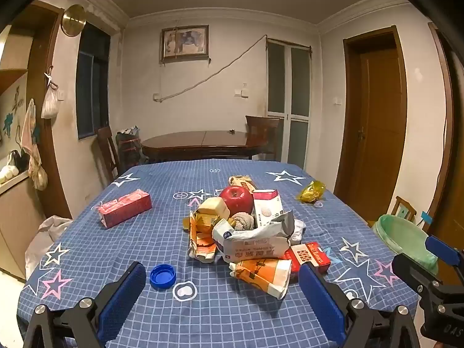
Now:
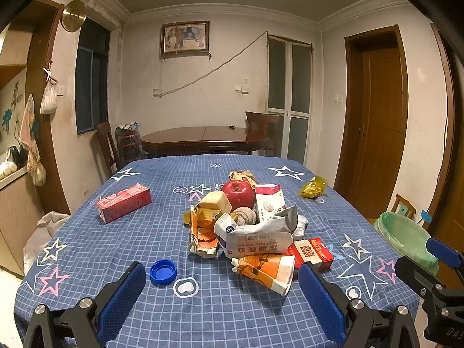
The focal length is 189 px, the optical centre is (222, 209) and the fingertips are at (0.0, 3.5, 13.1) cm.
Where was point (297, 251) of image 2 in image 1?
[294, 255]
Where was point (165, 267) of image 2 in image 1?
[165, 271]
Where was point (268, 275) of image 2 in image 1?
[265, 279]
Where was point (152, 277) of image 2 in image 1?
[152, 281]
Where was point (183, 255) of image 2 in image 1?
[182, 260]
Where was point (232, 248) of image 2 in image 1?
[229, 253]
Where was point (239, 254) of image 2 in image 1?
[236, 259]
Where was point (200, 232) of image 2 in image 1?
[199, 237]
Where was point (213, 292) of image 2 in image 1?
[211, 295]
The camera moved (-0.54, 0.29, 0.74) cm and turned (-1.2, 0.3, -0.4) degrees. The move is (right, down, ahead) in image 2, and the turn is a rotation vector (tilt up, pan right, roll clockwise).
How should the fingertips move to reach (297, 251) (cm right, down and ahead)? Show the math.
In image 1: (294, 255)
Lens distortion: small
Without the rotation = (294, 255) rotated by (1.2, -0.3, 0.4) degrees = (292, 251)
Parallax in x = 292 - 297 = -5 px, too small to triangulate
Estimated depth ~ 29.1 cm
Right of the camera ~ 12.5 cm
Down from the camera ~ 6.9 cm
From the fingertips = (right, down, depth) - fingertips = (12.5, 6.9, 29.1) - (0.0, 3.5, 13.1) = (12.5, 3.4, 16.0) cm
If I closed now, would that point be between the fingertips? no
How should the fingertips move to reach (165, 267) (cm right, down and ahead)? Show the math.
In image 1: (165, 271)
Lens distortion: small
Without the rotation = (165, 271) rotated by (1.2, -0.3, 0.4) degrees = (164, 266)
Parallax in x = 164 - 165 = -1 px, too small to triangulate
Estimated depth ~ 28.1 cm
Right of the camera ~ -9.0 cm
Down from the camera ~ 9.1 cm
From the fingertips = (right, down, depth) - fingertips = (-9.0, 9.1, 28.1) - (0.0, 3.5, 13.1) = (-9.0, 5.6, 15.0) cm
If I closed now, would that point be between the fingertips? no
